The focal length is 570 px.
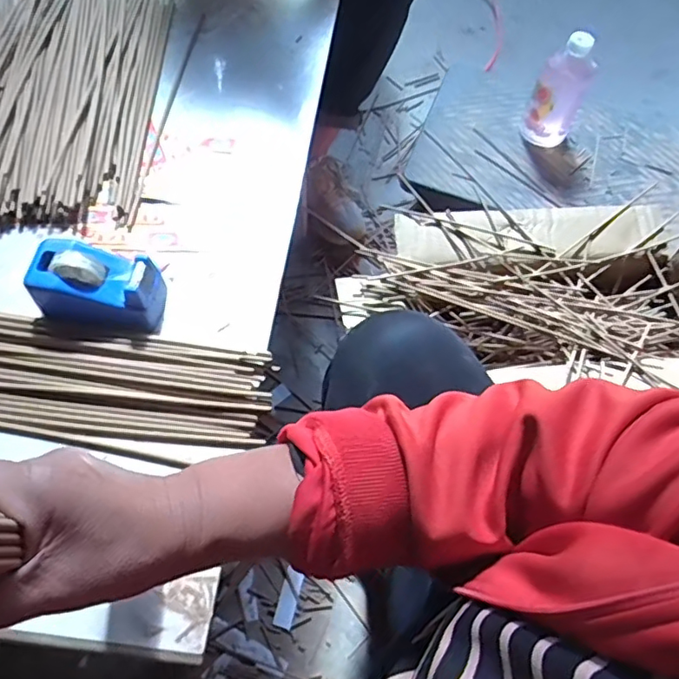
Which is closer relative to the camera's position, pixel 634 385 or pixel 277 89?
pixel 277 89

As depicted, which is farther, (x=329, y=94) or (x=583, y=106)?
(x=583, y=106)

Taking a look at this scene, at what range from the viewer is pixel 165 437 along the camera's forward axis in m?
0.447

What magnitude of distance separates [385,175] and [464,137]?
0.178 meters

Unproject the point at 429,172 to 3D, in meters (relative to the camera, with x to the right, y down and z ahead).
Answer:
(0.163, -0.303, 1.039)

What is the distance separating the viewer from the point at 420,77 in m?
1.357

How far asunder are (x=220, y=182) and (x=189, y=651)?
420 millimetres

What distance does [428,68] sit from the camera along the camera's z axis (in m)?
1.386

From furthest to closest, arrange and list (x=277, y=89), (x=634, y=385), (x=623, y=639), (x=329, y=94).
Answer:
(x=329, y=94), (x=634, y=385), (x=277, y=89), (x=623, y=639)

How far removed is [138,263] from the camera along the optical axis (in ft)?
1.549

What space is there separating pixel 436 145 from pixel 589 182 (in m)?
0.301

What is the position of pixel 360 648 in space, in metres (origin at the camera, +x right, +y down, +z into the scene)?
(0.028, 0.413, 0.766)

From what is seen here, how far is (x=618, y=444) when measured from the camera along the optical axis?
0.267 meters

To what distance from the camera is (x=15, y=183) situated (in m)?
0.542

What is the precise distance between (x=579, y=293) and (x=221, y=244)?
0.505 m

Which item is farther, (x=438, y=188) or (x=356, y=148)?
(x=356, y=148)

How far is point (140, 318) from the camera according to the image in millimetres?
483

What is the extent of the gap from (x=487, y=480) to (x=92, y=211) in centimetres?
45.2

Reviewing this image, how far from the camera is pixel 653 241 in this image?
2.751ft

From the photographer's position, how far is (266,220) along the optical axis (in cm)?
55.4

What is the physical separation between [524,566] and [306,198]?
0.866 meters

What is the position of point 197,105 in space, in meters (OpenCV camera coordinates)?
(-0.157, -0.259, 0.635)

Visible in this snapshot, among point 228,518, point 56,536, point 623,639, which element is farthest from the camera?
point 228,518
